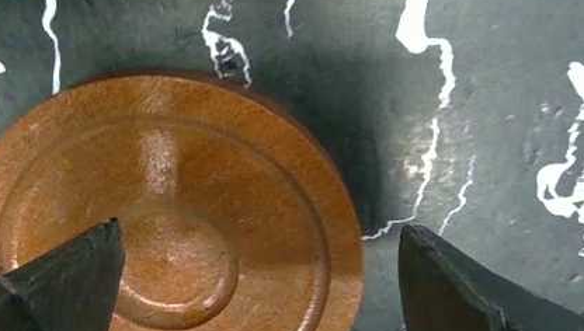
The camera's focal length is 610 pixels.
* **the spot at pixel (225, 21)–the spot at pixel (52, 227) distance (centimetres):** 7
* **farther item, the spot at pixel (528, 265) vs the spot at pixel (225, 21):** spot at pixel (528, 265)
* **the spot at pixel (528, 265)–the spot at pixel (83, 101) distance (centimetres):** 13
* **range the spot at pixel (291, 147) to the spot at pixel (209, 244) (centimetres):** 4
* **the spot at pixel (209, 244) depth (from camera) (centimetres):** 17
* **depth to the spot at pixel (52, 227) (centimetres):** 16
